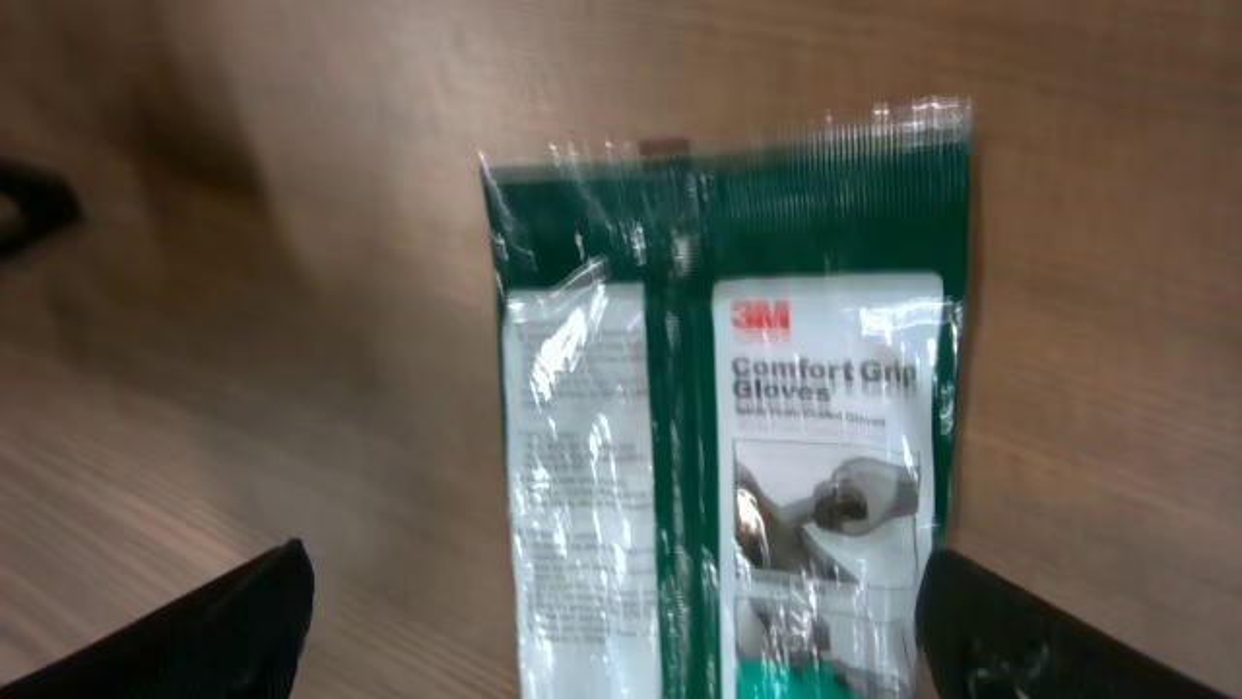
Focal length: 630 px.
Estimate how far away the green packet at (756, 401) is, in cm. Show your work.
Physical span ≈ 13.8 cm
Edge pixels: (504, 407), (954, 397)
Span in the image = √((954 − 504)² + (407 − 397)²) = 450 px
Distance from the camera = focal length × physical span ÷ span in the image = 630 × 13.8 ÷ 450 = 19.3 cm
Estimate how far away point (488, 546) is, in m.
0.226
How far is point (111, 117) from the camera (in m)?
0.258
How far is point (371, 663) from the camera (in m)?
0.247
